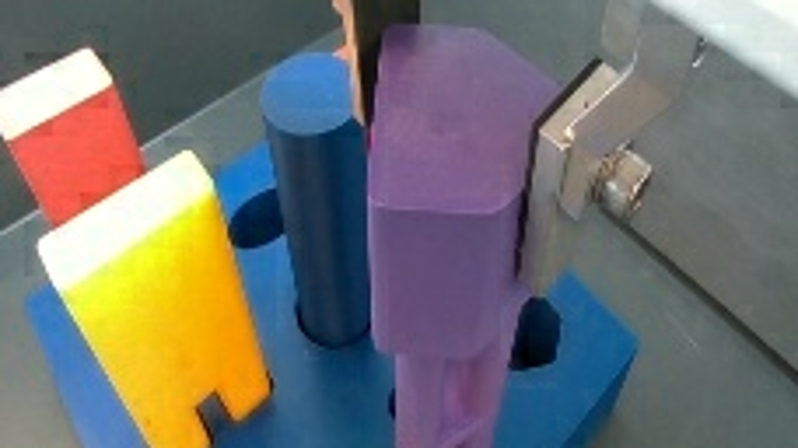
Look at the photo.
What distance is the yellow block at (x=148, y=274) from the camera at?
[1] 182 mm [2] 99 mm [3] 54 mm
1
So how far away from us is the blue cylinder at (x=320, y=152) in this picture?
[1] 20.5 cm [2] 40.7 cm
1
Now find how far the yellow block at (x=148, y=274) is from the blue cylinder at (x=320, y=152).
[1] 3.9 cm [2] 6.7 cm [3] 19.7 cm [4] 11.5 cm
2
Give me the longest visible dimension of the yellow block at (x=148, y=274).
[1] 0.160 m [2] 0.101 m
2
